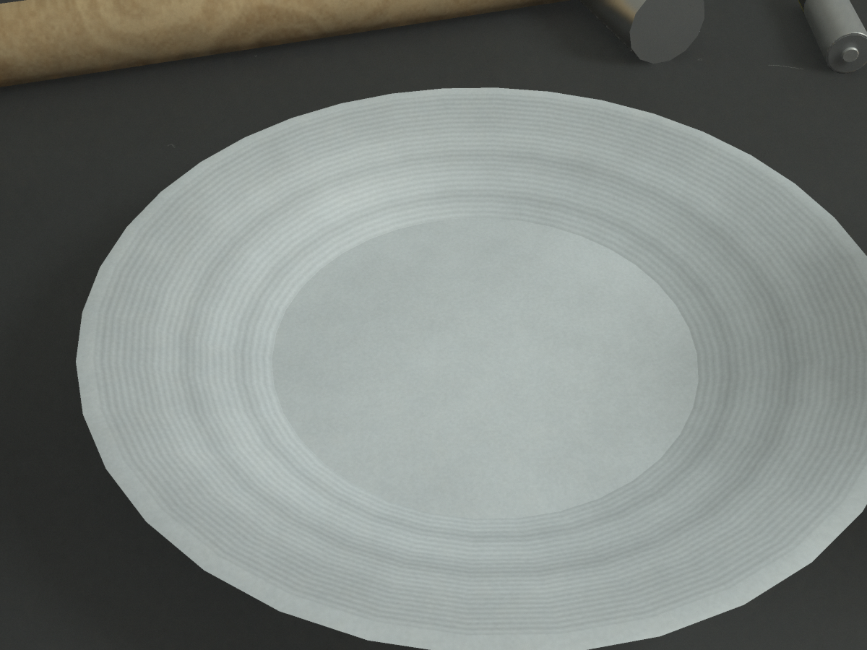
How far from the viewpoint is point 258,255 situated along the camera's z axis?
0.223 metres

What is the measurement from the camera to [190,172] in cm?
22.7

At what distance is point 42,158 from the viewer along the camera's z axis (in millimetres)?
272

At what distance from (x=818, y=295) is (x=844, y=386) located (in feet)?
0.091

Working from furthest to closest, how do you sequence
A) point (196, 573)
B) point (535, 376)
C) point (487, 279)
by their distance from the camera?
point (487, 279) → point (535, 376) → point (196, 573)

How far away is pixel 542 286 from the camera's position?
0.222 m

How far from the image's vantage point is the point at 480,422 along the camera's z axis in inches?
7.54

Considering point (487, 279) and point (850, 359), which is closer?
point (850, 359)

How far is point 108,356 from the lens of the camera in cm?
18.3

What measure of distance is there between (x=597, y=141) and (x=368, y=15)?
0.110 m

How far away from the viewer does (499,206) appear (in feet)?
0.798

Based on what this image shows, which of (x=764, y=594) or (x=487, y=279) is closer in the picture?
(x=764, y=594)

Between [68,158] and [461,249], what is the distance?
123mm

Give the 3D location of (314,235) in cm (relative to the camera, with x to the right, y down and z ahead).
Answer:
(-2.9, -2.2, 23.2)

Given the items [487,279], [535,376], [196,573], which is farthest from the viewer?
[487,279]

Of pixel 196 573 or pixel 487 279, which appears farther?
pixel 487 279

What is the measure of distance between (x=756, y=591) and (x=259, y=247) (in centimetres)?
13.6

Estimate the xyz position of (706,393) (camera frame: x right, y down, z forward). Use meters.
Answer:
(0.057, 0.014, 0.195)

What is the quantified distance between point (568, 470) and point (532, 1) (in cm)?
20.8

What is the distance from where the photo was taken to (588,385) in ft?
0.652

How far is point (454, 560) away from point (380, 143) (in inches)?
4.95

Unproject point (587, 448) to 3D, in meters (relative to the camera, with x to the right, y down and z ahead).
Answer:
(0.031, 0.025, 0.186)

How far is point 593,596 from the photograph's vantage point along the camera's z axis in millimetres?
147
